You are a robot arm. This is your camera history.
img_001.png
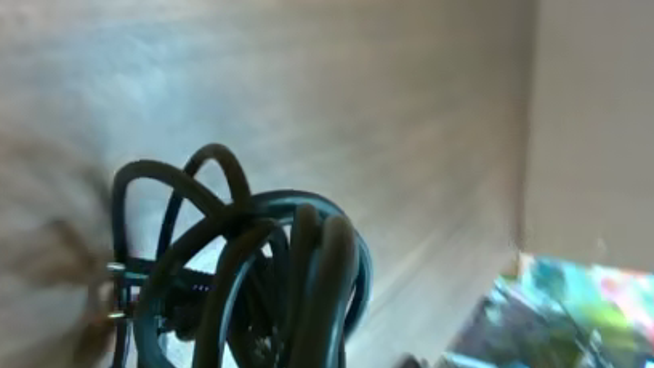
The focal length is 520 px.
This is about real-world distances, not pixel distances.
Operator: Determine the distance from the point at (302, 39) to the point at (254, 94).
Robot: 2 inches
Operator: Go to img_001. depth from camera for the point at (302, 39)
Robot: 12 inches
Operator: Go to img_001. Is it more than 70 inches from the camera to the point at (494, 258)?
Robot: Nope
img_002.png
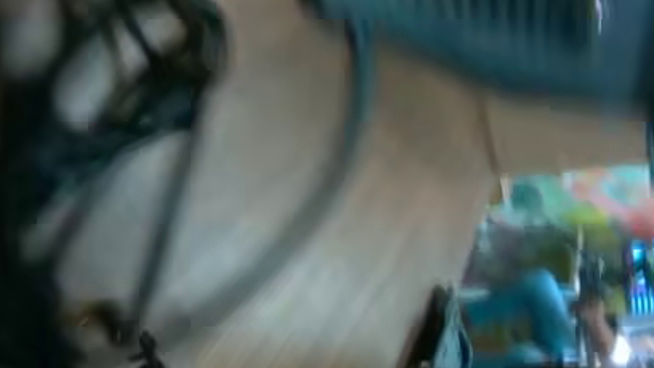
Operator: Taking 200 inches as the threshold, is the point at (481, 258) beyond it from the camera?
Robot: Nope
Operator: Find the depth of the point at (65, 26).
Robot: 8 inches
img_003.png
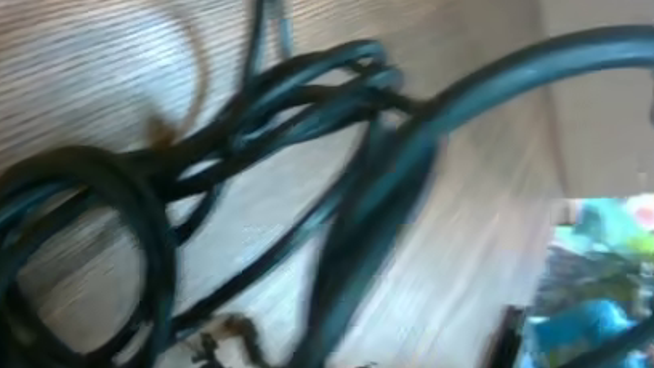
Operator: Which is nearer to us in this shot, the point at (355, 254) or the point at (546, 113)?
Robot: The point at (355, 254)
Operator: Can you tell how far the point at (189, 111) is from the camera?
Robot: 9 inches
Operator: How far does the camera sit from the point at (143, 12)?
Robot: 8 inches
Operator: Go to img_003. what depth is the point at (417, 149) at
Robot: 3 inches
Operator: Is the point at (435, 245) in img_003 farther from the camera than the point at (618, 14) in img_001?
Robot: Nope
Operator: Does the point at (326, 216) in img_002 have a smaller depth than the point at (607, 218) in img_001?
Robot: Yep
